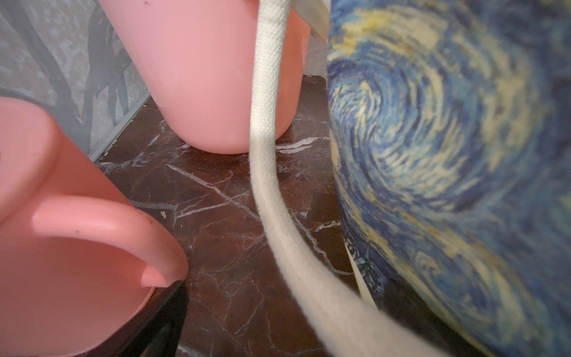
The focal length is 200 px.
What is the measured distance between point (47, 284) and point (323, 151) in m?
0.24

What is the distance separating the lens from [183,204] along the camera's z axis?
202 millimetres

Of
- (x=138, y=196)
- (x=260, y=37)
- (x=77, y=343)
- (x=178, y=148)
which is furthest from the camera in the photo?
(x=178, y=148)

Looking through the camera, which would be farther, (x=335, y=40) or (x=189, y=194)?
(x=189, y=194)

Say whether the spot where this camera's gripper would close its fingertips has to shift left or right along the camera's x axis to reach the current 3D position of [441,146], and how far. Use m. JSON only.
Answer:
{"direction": "right", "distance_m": 0.044}

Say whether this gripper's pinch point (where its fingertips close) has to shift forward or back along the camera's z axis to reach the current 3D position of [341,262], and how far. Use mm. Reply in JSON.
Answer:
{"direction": "forward", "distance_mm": 80}

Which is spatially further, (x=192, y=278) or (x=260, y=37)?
(x=192, y=278)

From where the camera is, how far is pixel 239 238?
184mm

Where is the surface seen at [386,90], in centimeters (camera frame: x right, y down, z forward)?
(3.2, -2.5, 6.2)

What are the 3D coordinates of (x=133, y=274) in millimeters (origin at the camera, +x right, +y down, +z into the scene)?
(-98, 59, 129)

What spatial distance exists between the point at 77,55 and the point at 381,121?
0.40m

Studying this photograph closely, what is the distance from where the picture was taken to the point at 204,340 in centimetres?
13.9

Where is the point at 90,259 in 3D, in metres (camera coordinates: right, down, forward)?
(-0.096, 0.038, 0.099)

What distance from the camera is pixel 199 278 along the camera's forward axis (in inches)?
6.40

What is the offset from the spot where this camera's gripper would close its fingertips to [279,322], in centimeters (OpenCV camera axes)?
(-0.4, 5.0, 5.2)

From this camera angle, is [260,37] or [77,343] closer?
[260,37]

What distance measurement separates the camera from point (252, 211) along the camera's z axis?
20.1 cm

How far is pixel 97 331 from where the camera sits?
0.12 metres

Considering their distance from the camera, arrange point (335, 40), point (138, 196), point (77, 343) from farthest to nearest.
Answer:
point (138, 196) → point (77, 343) → point (335, 40)

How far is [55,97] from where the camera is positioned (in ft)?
0.82

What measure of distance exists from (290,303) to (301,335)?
20mm

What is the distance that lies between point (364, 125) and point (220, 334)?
159mm

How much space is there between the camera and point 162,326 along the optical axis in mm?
78

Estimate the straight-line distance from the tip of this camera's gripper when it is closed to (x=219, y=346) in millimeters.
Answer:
86

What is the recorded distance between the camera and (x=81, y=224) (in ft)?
0.25

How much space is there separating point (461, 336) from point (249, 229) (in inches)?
6.13
